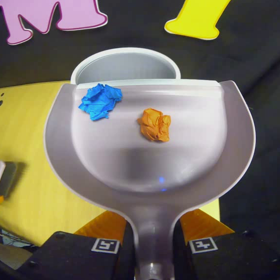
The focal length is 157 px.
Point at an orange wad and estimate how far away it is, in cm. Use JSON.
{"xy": [155, 124], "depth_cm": 16.5}
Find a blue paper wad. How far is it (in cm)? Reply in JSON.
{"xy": [100, 101], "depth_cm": 17.0}
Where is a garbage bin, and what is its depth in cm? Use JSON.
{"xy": [125, 66], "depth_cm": 38.0}
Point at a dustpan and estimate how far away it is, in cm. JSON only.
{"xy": [151, 168], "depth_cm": 15.9}
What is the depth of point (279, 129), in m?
0.418
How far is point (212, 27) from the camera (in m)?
0.299
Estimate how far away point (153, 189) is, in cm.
14.9
